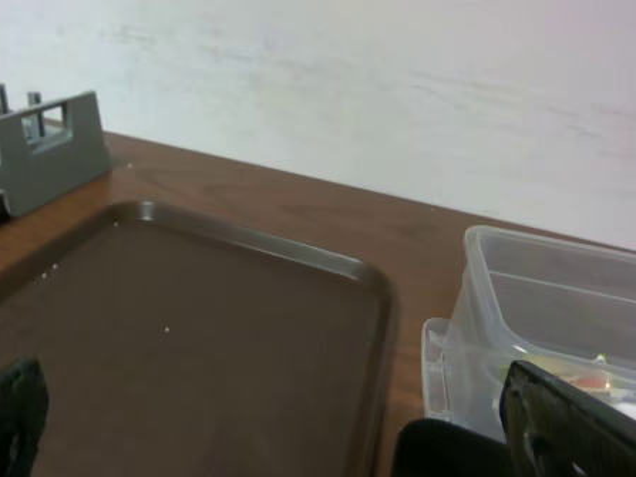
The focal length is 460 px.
<question>Which of pixel (527,390) or pixel (473,221) is the shorter distance from the camera?</question>
<answer>pixel (527,390)</answer>
<question>Work out whether pixel (43,97) or pixel (369,50) is the more distant one.</question>
<answer>pixel (43,97)</answer>
<question>Is it pixel (4,42) or pixel (286,352) that's closer to the camera?</question>
<answer>pixel (286,352)</answer>
<question>Tell me how far into the scene pixel (632,440) sits, measured from the camera. I need it in centimeters. Just the number.</question>
<answer>7.0</answer>
<question>How far is pixel (286,352) to pixel (473,221)? I need it in centimeters. Just the number.</question>
<answer>34.9</answer>
<question>Give an estimate of the distance between pixel (43,97) and pixel (369,50). I need it in centimeters. Just the number.</question>
<answer>49.3</answer>
